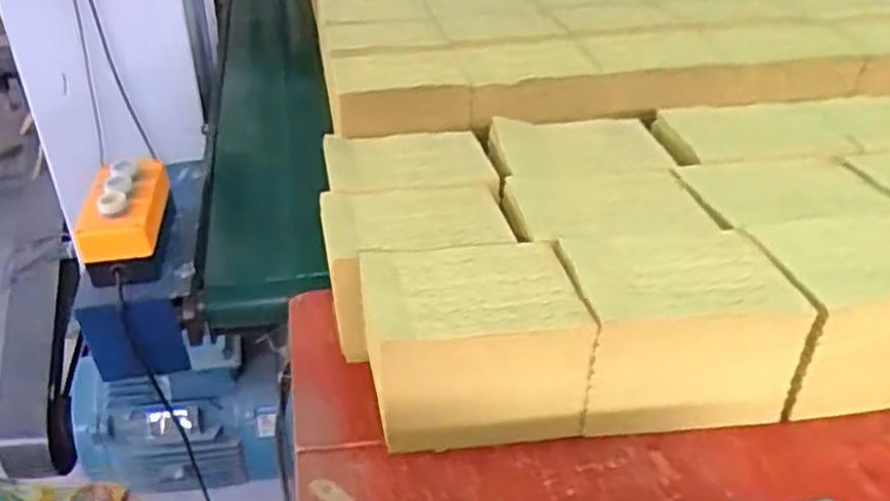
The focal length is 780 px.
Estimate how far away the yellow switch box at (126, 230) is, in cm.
81.8
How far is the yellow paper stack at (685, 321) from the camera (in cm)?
65.3
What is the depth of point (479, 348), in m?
0.586
